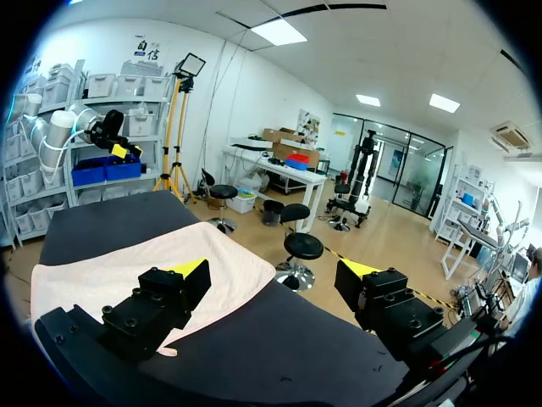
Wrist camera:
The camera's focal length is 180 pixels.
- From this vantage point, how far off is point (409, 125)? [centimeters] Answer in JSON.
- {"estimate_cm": 316.2}
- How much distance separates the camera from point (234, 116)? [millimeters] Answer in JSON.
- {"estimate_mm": 2465}
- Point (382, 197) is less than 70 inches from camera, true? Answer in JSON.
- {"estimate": false}
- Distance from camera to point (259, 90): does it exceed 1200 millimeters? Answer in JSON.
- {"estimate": true}
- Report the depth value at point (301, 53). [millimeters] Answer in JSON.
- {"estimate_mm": 2050}
